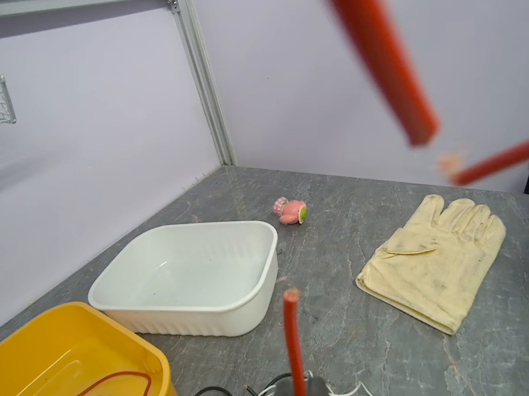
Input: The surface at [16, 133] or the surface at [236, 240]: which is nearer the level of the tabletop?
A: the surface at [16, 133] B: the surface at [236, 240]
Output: B
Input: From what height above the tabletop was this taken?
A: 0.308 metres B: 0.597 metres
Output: A
